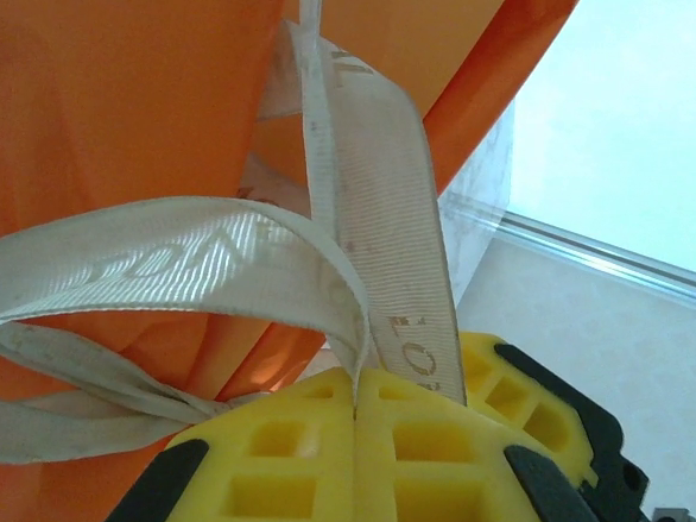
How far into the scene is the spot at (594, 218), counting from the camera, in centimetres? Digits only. 68.3
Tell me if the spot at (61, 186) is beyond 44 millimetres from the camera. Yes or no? yes
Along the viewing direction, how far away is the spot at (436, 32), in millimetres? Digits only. 137
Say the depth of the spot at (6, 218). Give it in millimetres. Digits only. 96
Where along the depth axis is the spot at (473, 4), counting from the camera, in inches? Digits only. 5.4
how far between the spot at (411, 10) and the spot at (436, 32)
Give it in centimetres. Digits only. 1.0
